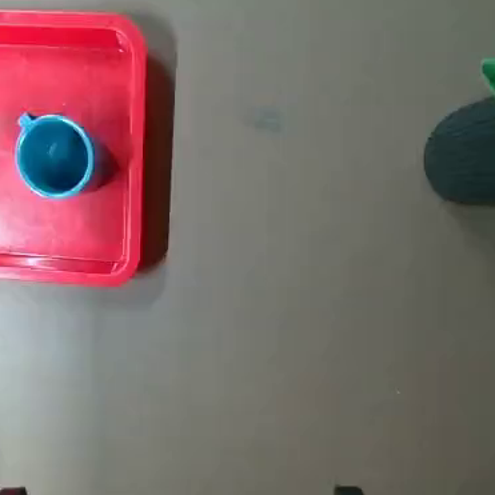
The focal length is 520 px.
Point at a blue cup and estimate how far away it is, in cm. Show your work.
Pixel: (56, 154)
Opposite edges: (16, 156), (99, 156)
Size in the image = 99 - 16 = 83 px
Actual size ≈ 7.8 cm
Depth = focal length · actual size / size in the image = 520 · 7.8 / 83 = 48.9 cm
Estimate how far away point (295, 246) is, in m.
0.546
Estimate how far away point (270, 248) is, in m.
0.549
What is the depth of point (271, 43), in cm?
50.4
